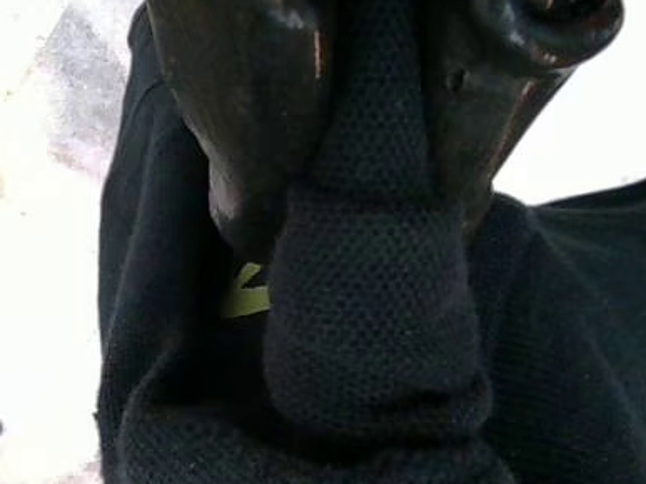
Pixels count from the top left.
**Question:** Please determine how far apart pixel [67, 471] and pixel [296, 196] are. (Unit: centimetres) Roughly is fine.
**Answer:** Around 108 cm.

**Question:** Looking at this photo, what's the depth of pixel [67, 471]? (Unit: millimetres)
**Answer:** Roughly 1002 mm from the viewpoint.

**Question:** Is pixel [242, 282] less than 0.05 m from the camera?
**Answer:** no

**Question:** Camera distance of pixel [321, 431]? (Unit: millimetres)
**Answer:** 62 mm, roughly.

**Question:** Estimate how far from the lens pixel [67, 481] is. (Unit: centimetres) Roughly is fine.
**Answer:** 101 cm from the camera.

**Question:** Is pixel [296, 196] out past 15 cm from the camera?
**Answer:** no

